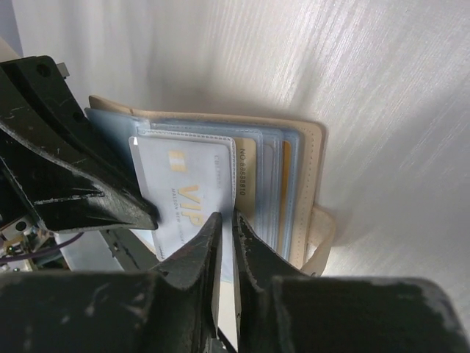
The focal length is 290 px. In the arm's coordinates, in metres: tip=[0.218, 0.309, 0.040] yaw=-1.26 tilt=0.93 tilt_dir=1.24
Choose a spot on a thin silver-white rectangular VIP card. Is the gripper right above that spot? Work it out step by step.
Thin silver-white rectangular VIP card: at (186, 176)
Spot straight below the gripper: (262, 202)
Offset right in the picture ≈ -0.016 m
Offset up in the picture ≈ 0.022 m
Picture right, in the arm's axes = (cos(yaw), sin(yaw)) = (cos(-1.26), sin(-1.26)) = (0.306, -0.952)
Picture up, in the arm's axes = (-sin(yaw), cos(yaw)) = (0.952, 0.306)
Move = offset right × picture right + offset up × picture up = -0.016 × (0.306, -0.952) + 0.022 × (0.952, 0.306) = (0.016, 0.022) m
Goal = tip + move = (0.218, 0.309) + (0.016, 0.022) = (0.234, 0.331) m
Length of the move = √(0.016² + 0.022²) = 0.027 m
Lined up (within 0.02 m)? 0.027 ≥ 0.02, so no
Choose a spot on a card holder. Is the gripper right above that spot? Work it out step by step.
Card holder: at (311, 150)
Spot straight below the gripper: (262, 202)
Offset right in the picture ≈ 0.030 m
Offset up in the picture ≈ 0.038 m
Picture right, in the arm's axes = (cos(yaw), sin(yaw)) = (cos(-1.26), sin(-1.26)) = (0.306, -0.952)
Picture up, in the arm's axes = (-sin(yaw), cos(yaw)) = (0.952, 0.306)
Move = offset right × picture right + offset up × picture up = 0.030 × (0.306, -0.952) + 0.038 × (0.952, 0.306) = (0.045, -0.017) m
Goal = tip + move = (0.218, 0.309) + (0.045, -0.017) = (0.263, 0.292) m
Length of the move = √(0.045² + (-0.017)²) = 0.048 m
Lined up (within 0.02 m)? 0.048 ≥ 0.02, so no
